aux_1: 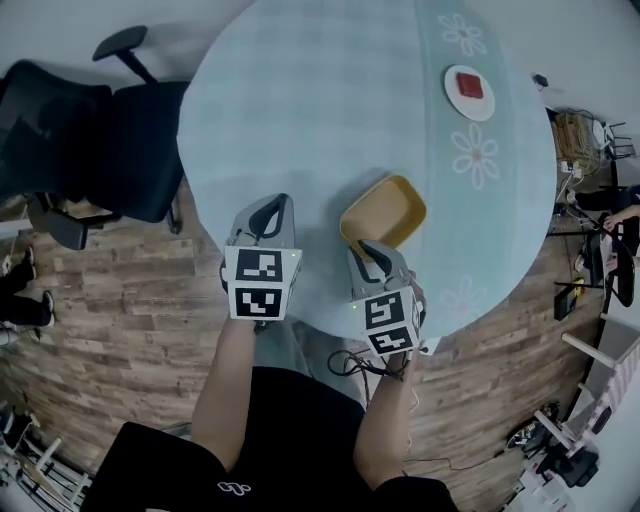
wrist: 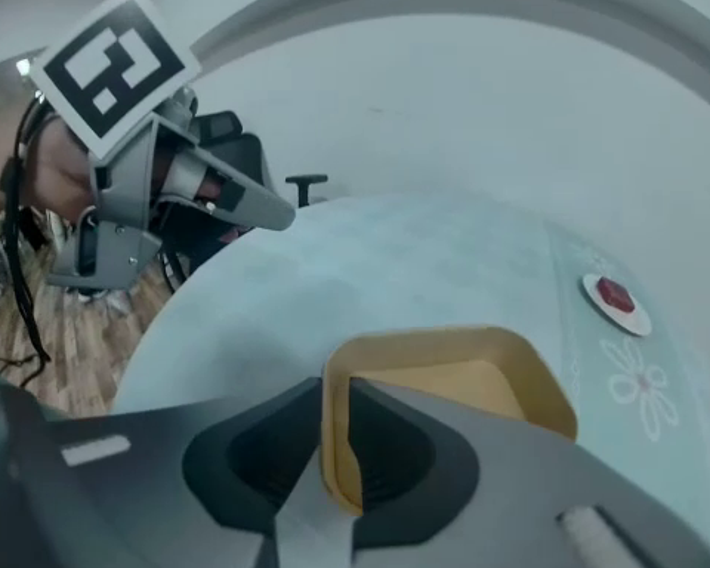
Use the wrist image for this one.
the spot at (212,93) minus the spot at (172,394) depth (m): 0.919
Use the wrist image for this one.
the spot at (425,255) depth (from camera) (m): 0.358
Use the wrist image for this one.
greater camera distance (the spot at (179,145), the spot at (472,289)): spot at (472,289)
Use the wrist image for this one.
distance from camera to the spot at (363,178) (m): 0.899
